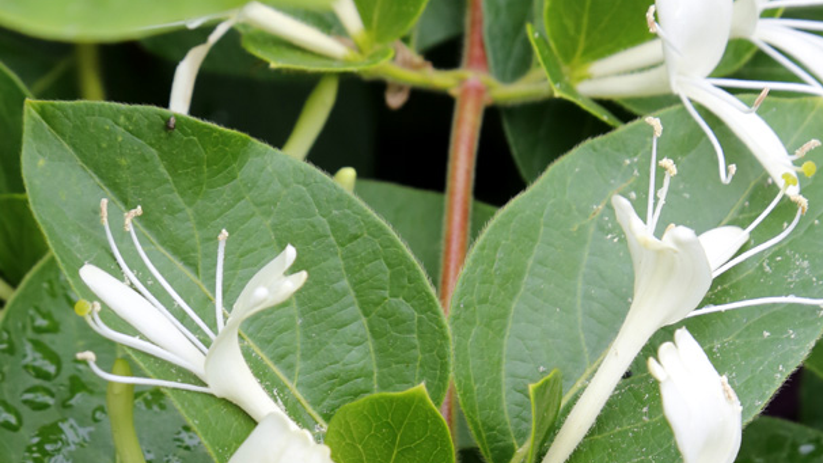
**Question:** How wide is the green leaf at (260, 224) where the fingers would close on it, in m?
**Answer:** roughly 0.030 m

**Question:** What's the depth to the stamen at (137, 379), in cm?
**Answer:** It's roughly 22.1 cm from the lens.

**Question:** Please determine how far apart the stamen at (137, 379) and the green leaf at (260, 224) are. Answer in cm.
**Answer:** It comes to 2.4 cm.

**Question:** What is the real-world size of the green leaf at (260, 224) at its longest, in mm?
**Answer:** It's 56 mm long.

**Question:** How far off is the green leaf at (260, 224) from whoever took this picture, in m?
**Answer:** Around 0.233 m.

